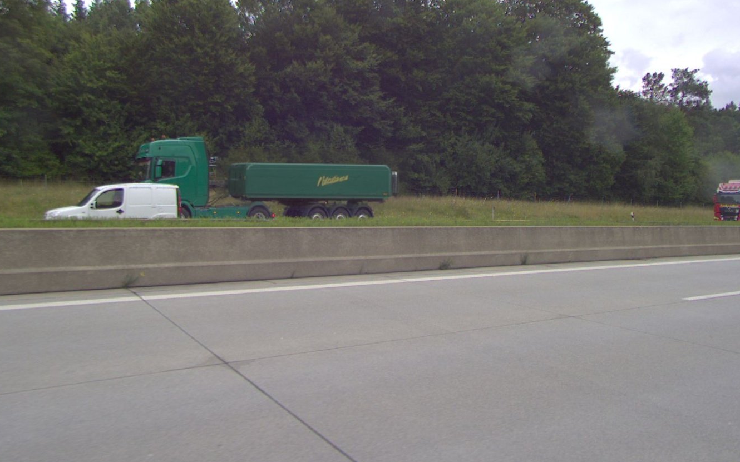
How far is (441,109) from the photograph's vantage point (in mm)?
62991

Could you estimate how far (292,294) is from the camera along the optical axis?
842 cm

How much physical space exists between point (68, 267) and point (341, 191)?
18.2 metres

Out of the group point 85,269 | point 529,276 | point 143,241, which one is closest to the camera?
point 85,269

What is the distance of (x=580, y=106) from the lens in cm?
6345

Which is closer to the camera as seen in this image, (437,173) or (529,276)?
(529,276)

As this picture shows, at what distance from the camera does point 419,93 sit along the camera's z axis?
6349 cm

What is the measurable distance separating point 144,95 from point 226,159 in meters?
25.9

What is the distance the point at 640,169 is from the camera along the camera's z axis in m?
71.9

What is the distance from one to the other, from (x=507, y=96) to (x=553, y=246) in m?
44.8

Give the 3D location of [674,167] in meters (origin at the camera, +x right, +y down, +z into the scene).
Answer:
(41.12, -8.39, 77.66)

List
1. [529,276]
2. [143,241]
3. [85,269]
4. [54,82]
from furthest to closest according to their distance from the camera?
1. [54,82]
2. [529,276]
3. [143,241]
4. [85,269]

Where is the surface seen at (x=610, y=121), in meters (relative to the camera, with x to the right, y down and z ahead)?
(28.63, -12.66, 67.47)

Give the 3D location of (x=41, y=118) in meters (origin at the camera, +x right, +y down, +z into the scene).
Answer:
(-25.93, -8.46, 40.95)

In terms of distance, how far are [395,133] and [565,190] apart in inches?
913

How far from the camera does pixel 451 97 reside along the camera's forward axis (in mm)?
59376

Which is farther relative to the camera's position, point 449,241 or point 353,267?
point 449,241

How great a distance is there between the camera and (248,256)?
34.5 feet

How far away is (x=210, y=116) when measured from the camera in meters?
45.0

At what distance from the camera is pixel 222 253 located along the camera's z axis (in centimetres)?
1021

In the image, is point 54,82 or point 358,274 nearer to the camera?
point 358,274

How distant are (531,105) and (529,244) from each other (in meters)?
51.4

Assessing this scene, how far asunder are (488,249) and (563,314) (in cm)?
662
